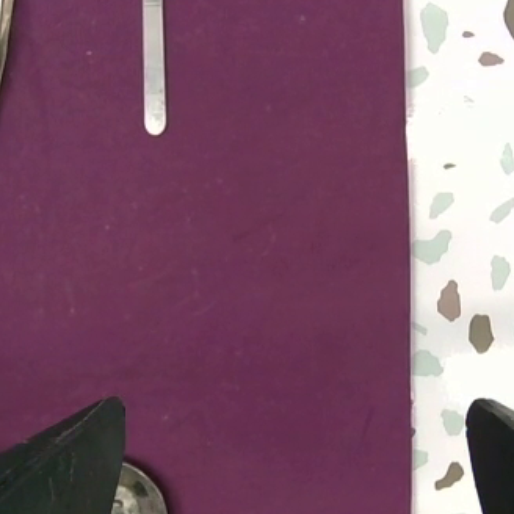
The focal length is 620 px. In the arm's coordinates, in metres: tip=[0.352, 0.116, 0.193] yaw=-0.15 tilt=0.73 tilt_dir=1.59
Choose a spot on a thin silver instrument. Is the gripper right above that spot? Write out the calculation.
Thin silver instrument: pixel (154, 55)
Spot straight below the gripper: (350, 319)
Error right in the picture: about -0.099 m
Error up in the picture: about 0.133 m
Picture right, in the arm's axes = (cos(yaw), sin(yaw)) = (cos(-0.15), sin(-0.15)) = (0.989, -0.149)
Picture up, in the arm's axes = (-sin(yaw), cos(yaw)) = (0.149, 0.989)
Move = error right * picture right + error up * picture up = -0.099 * (0.989, -0.149) + 0.133 * (0.149, 0.989) = (-0.078, 0.146) m
New position = tip + move = (0.352, 0.116) + (-0.078, 0.146) = (0.274, 0.262) m
Length of the move = sqrt((-0.078)^2 + 0.146^2) = 0.166 m
Lined up (within 0.02 m)? 0.166 >= 0.02, so no
